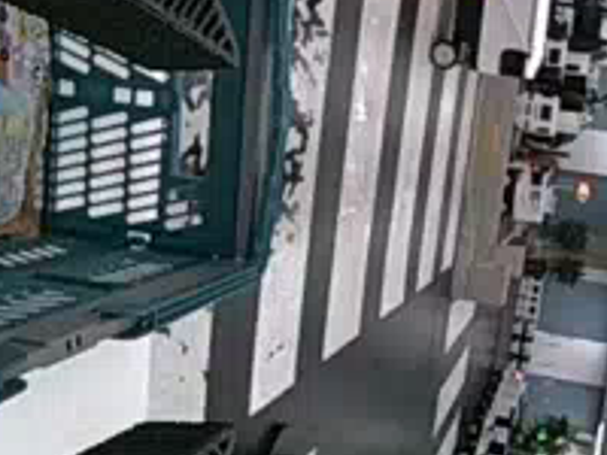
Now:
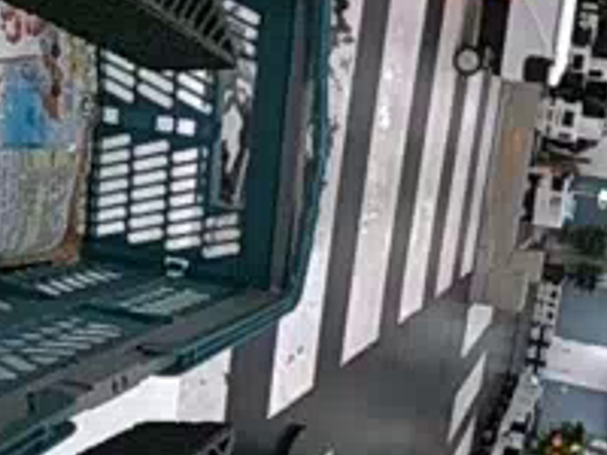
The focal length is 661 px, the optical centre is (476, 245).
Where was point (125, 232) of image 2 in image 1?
[85, 206]
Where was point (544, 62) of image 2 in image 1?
[520, 55]
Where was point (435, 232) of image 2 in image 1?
[415, 226]
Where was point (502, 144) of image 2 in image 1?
[480, 138]
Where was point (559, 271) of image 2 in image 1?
[541, 266]
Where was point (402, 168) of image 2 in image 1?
[379, 161]
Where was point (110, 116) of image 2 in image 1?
[67, 89]
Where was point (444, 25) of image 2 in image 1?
[419, 19]
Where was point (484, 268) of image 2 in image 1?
[465, 263]
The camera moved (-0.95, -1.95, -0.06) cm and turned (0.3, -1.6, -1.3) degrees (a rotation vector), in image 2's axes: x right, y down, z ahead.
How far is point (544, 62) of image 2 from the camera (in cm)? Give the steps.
Same point in image 1: (520, 55)
Lens distortion: small
Without the rotation = (520, 55) rotated by (-0.3, 1.6, 1.3) degrees = (543, 60)
Shift in y = 60 - 62 = -2 px, too small to triangulate
Depth ~ 420.7 cm
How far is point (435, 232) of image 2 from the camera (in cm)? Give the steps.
Same point in image 1: (415, 226)
Lens distortion: small
Without the rotation = (415, 226) rotated by (-0.3, 1.6, 1.3) degrees = (434, 228)
Shift in y = 228 - 232 = -4 px, too small to triangulate
Depth ~ 472.2 cm
